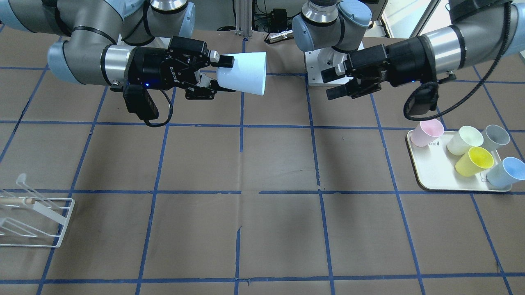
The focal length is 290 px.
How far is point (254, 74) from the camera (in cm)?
49.8
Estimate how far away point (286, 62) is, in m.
1.122
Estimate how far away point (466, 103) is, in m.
1.086
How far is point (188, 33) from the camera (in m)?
0.937
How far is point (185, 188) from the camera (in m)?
0.850
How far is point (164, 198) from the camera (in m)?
0.832
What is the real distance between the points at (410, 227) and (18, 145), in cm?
121.6
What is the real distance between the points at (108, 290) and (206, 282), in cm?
23.7
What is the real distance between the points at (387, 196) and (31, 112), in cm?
118.3
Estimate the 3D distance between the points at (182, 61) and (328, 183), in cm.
56.9
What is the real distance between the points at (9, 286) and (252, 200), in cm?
63.0
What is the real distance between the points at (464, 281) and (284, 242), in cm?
48.6
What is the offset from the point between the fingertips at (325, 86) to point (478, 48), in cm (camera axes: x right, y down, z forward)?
21.7, -3.9, -9.2
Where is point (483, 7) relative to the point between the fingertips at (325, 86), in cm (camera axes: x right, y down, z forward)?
21.9, -9.9, -9.9
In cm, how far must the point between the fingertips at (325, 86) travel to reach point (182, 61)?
26.2
